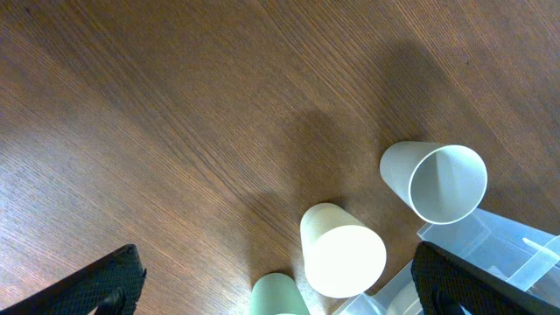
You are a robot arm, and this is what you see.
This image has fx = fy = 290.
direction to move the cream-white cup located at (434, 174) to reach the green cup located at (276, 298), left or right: left
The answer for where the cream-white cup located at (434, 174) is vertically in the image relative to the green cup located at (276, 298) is up.
